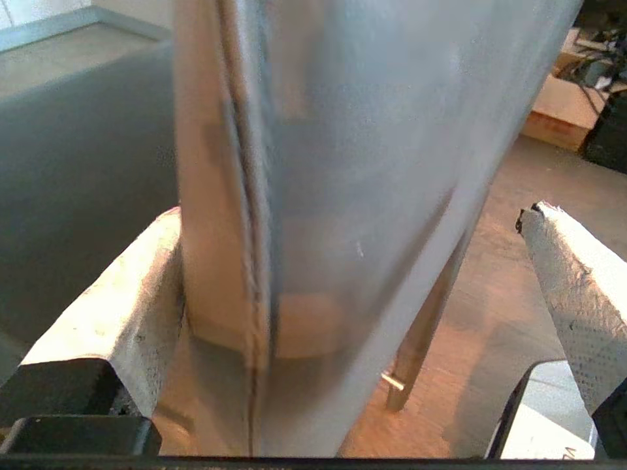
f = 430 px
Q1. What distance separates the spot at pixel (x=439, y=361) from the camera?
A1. 2.9 feet.

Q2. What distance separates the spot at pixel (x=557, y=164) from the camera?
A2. 4.8 feet.

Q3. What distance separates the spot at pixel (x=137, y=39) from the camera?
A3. 6.2 feet.

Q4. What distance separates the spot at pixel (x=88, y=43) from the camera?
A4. 6.2 feet.

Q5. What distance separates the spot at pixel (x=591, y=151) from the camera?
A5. 4.5 feet.

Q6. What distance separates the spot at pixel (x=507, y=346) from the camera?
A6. 3.0 feet.

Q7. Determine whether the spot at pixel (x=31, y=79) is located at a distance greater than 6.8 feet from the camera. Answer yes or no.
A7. No.

